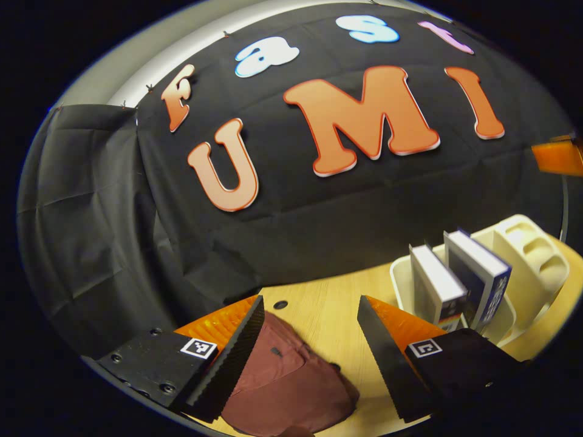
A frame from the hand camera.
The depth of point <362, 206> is 21.3 in.
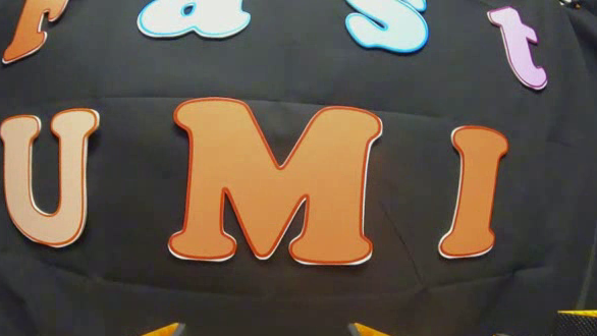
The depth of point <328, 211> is 22.1 in.
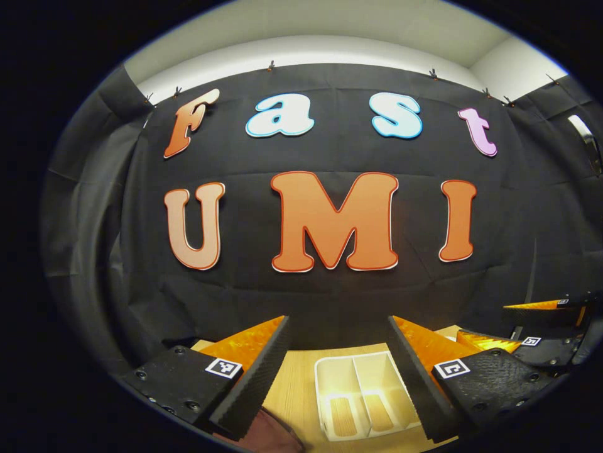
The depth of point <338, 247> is 21.4 in.
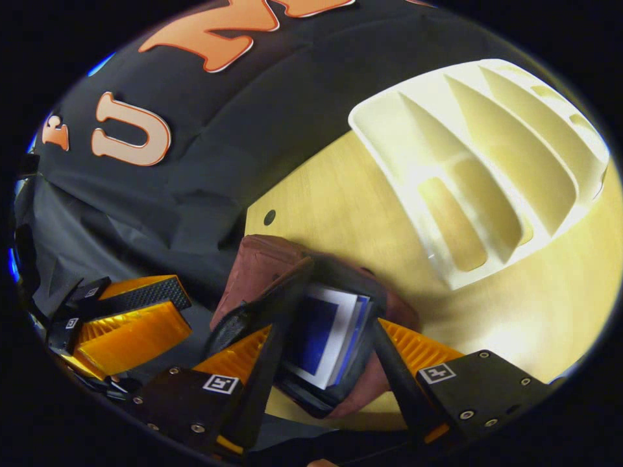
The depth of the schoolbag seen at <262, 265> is 13.6 in.
